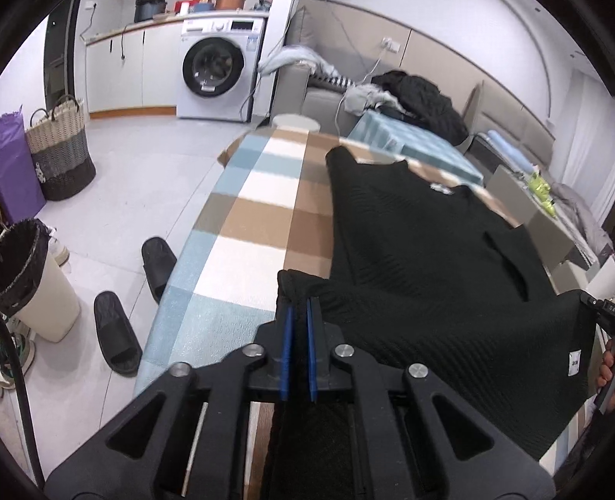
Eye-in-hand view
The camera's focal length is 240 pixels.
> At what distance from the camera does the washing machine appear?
~1.53 meters
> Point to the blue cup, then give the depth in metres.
no blue cup in view
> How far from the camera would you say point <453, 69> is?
~1.99 meters
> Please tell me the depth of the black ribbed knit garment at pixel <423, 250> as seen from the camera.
~0.30 meters
